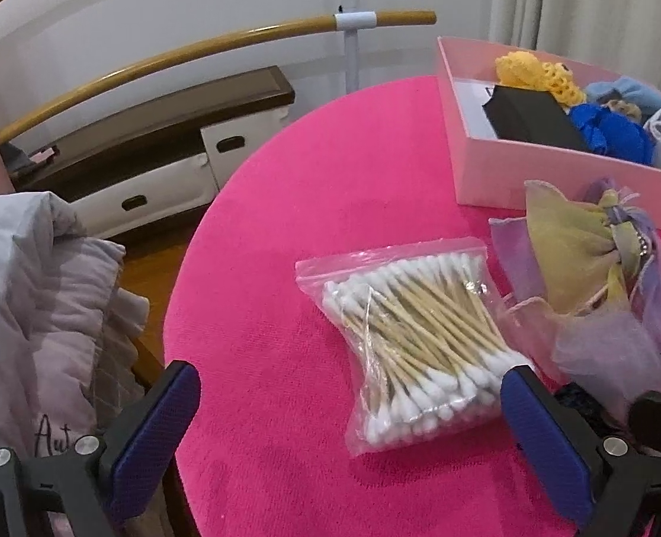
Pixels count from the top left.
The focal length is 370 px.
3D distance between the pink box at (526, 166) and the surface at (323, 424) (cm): 17.1
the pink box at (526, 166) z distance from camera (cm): 18.6
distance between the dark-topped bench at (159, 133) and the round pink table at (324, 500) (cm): 120.4
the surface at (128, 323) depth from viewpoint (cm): 69.0
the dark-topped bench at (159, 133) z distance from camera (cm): 105.8
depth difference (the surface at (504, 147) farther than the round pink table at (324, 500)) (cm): 6.1
